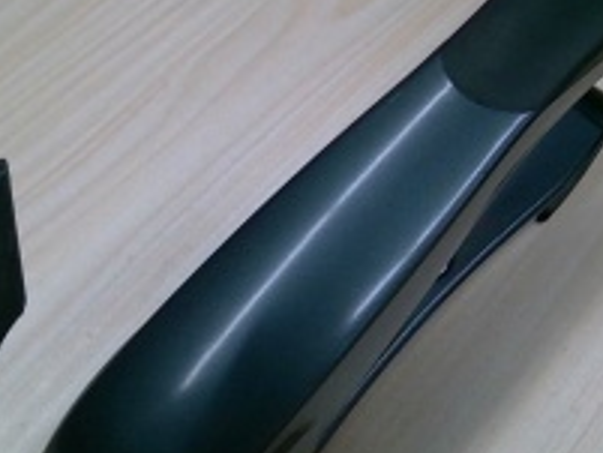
Input: Determine whether the stapler seen at (376, 214) or the surface at (268, 163) is closer to the camera. Answer in a sentence.
Output: Looking at the stapler seen at (376, 214) and the surface at (268, 163), what sits nearer the lens is the stapler seen at (376, 214).
Input: What's the camera's distance to the surface at (391, 112)? Report lengths in inches. Roughly is fine. Answer in a sentence.
Output: The range from the camera to the surface at (391, 112) is 6 inches.
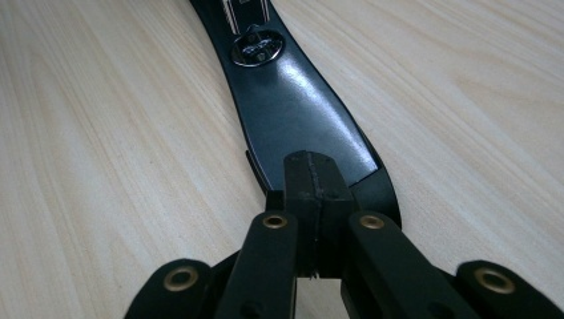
Input: Determine whether the surface at (475, 253) or the round silver emblem seen at (258, 47) is closer to the camera. Answer in a sentence.
Output: Looking at the surface at (475, 253) and the round silver emblem seen at (258, 47), what sits nearer the lens is the surface at (475, 253).
Input: What's the camera's distance to the surface at (47, 133)? Report lengths in inches. Roughly is fine. Answer in a sentence.
Output: The range from the camera to the surface at (47, 133) is 6 inches.
